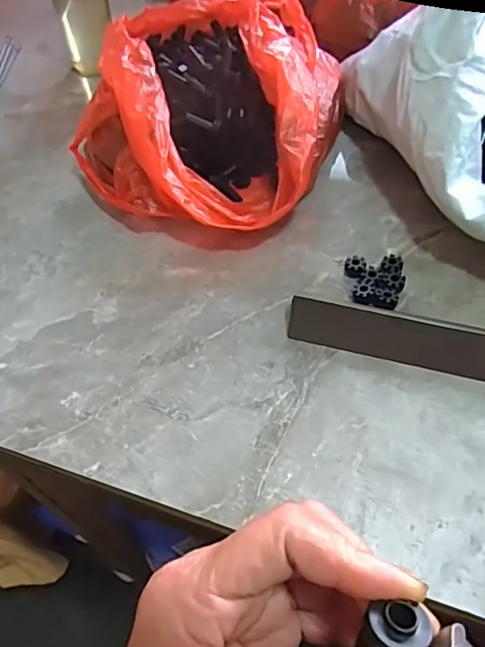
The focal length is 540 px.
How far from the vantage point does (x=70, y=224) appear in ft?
1.849

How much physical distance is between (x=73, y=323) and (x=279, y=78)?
30.4cm

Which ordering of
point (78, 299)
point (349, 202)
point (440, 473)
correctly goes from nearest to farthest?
1. point (440, 473)
2. point (78, 299)
3. point (349, 202)

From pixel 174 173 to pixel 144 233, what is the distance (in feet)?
0.253

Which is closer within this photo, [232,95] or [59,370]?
[59,370]

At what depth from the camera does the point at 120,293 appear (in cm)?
50.6

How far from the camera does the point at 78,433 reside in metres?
0.420

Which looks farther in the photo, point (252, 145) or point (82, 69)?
point (82, 69)

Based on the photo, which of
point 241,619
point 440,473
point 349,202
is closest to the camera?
point 241,619

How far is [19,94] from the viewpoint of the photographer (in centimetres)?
73.1

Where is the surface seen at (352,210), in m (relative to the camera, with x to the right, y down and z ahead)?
(0.112, -0.115, 0.551)

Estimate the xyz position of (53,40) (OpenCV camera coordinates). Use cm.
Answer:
(-29.2, -43.7, 83.2)

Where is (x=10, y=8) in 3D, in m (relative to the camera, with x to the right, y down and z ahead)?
(-0.405, -0.551, 0.941)

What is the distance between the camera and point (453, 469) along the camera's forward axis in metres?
0.384

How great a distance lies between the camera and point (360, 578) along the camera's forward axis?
165 millimetres

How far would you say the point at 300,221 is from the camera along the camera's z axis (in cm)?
54.6

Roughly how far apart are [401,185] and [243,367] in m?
0.275

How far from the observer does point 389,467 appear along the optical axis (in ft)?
1.272

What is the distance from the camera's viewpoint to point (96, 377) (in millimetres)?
450

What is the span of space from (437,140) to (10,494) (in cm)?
79.7

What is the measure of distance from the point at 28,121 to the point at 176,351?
0.431 meters

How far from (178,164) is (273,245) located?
0.118 metres

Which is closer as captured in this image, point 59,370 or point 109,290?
point 59,370
